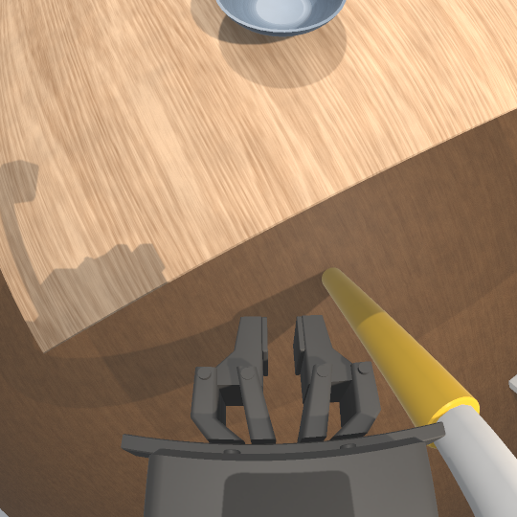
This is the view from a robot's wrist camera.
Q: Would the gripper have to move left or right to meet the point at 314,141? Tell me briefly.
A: right
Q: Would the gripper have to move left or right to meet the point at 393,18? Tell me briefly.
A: right
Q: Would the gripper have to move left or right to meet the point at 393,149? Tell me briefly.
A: right
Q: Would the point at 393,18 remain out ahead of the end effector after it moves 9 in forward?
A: Yep.
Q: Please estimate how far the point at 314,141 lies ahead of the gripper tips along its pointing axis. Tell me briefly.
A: About 8.1 in along the axis.
